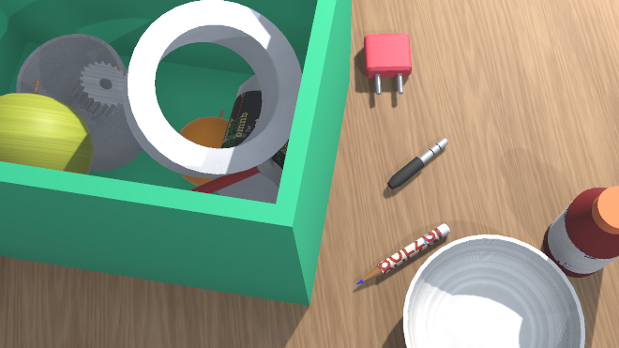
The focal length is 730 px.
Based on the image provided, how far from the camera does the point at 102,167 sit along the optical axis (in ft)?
1.991

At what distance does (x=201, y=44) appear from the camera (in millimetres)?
606

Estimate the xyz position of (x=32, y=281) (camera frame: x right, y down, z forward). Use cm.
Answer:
(-21.7, 8.4, 58.8)

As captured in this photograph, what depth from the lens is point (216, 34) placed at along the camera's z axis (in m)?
0.470

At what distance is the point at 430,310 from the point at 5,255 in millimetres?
335

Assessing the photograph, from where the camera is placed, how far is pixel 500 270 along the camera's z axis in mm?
563

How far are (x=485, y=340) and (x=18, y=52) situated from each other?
46.3 centimetres

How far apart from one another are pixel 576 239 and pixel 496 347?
106 mm

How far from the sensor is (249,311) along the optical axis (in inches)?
22.52

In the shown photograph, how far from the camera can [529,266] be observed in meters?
0.553

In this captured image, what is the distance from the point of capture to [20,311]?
22.83 inches

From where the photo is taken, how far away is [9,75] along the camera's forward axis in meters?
0.642

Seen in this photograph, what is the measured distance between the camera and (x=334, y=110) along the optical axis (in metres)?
0.517

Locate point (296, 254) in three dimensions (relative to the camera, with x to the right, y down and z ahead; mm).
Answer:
(-7, 46, 419)

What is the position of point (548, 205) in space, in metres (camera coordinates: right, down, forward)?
(0.196, 0.026, 0.591)
